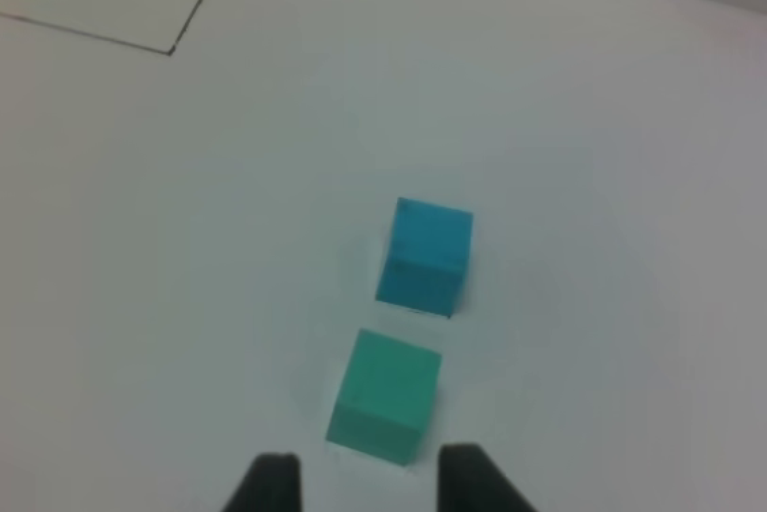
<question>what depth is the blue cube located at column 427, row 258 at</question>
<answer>Around 0.405 metres.</answer>
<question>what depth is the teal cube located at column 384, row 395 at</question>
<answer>Around 0.358 metres.</answer>
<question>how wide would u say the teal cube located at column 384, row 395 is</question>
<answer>That'd be about 0.041 metres.</answer>
